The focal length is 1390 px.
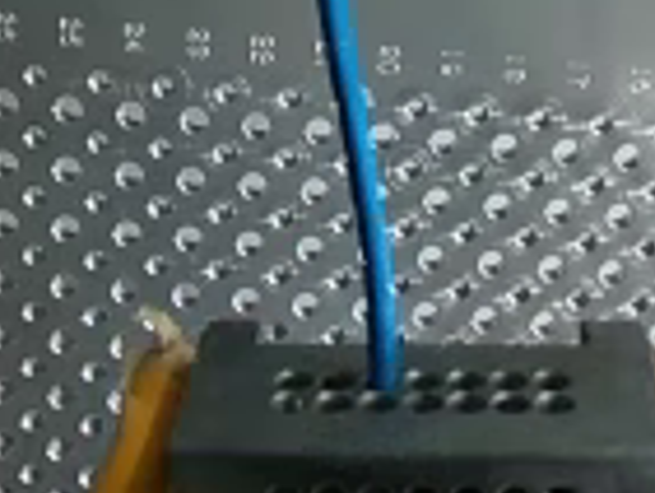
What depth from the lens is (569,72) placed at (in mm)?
436

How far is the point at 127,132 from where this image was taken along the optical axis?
0.45 metres

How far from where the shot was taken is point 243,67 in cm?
44.0

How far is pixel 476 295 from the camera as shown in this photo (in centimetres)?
46.2

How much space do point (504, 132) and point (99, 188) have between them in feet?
0.43

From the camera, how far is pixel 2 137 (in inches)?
17.75

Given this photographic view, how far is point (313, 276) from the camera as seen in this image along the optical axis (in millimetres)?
462

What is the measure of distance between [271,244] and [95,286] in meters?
0.06

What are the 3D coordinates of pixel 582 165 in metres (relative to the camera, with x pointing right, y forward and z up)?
(0.082, 0.445, 0.026)

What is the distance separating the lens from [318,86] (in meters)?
0.44

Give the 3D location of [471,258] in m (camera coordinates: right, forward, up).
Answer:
(0.047, 0.457, -0.004)

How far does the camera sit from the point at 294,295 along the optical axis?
46.5cm

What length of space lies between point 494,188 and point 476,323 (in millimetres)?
48

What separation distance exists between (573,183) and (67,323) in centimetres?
17.4

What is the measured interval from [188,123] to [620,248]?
146mm

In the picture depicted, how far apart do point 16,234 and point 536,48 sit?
0.586 feet

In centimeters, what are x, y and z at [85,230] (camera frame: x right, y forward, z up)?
(-7.8, 46.0, 0.5)

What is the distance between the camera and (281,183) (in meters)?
0.45
